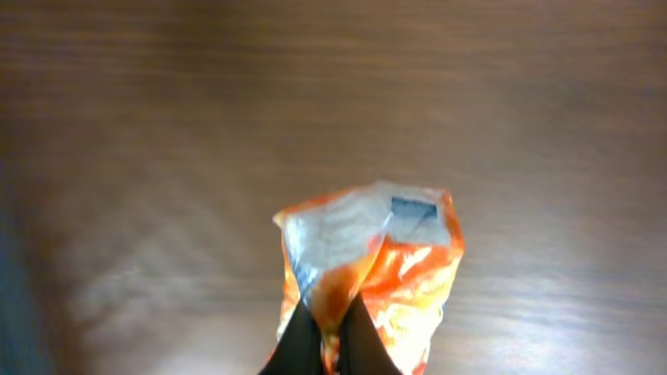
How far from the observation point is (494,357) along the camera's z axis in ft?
0.809

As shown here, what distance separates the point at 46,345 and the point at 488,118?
0.375 meters

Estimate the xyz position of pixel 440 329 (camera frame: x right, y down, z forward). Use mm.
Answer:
(75, 102, 242)

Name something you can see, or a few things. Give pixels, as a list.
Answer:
- orange packet [371, 272]

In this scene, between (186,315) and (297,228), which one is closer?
(297,228)

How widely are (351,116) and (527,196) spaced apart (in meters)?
0.118

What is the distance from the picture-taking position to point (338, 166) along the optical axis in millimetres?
208

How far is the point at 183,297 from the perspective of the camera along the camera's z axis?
249mm

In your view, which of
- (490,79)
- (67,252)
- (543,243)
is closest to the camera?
(490,79)

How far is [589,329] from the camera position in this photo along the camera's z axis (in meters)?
0.233

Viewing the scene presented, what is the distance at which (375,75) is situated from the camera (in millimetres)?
189

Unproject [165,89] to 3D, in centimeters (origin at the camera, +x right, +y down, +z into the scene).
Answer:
(-10.1, -5.9, 20.0)

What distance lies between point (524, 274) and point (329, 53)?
0.615ft

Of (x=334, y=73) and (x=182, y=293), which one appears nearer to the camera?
(x=334, y=73)

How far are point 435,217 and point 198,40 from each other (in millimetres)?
168

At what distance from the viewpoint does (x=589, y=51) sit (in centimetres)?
17.7

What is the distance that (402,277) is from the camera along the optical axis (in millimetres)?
96

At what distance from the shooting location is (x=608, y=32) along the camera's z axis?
0.570 ft
